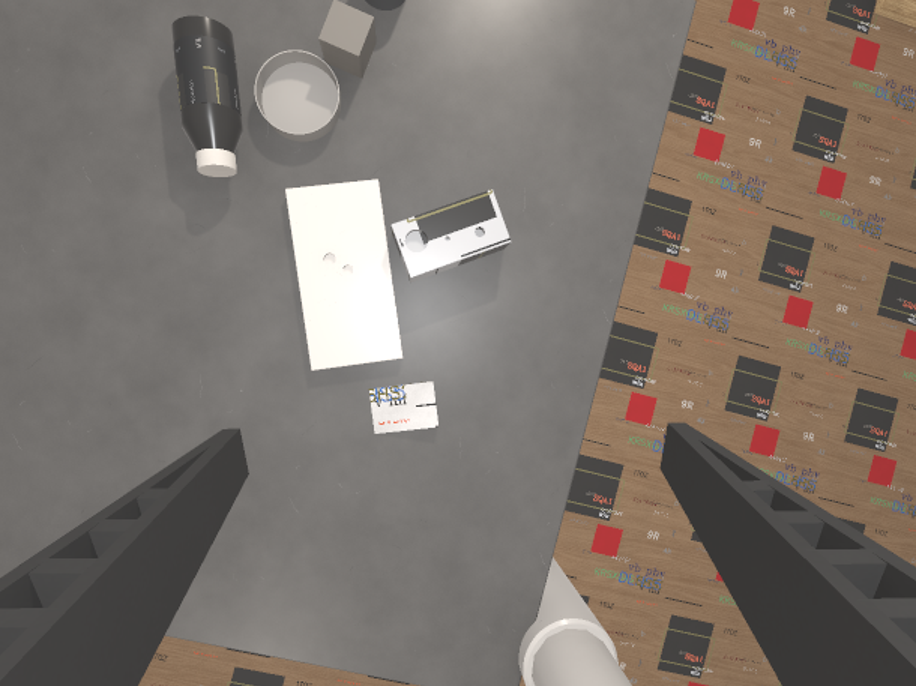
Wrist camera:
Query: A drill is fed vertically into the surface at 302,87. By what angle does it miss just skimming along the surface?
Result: Around 90°
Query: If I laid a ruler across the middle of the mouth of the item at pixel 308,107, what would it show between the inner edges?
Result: Around 3 in
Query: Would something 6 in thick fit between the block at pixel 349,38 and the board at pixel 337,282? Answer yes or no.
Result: No
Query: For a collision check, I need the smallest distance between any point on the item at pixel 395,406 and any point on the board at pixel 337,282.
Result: Around 1 in
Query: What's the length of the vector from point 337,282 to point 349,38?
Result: Around 8 in
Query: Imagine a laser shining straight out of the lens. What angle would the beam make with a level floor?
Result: Around 84°
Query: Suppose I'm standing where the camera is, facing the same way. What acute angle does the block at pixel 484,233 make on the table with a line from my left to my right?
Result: Around 20°
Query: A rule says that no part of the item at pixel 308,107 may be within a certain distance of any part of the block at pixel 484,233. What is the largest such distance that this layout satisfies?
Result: Around 4 in
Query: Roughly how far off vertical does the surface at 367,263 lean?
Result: Around 90°
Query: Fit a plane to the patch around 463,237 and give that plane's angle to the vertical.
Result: Around 90°
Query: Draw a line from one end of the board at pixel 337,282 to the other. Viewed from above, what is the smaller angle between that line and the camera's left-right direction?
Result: Around 82°
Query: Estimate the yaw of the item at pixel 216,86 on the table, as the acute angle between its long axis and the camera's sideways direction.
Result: Around 85°
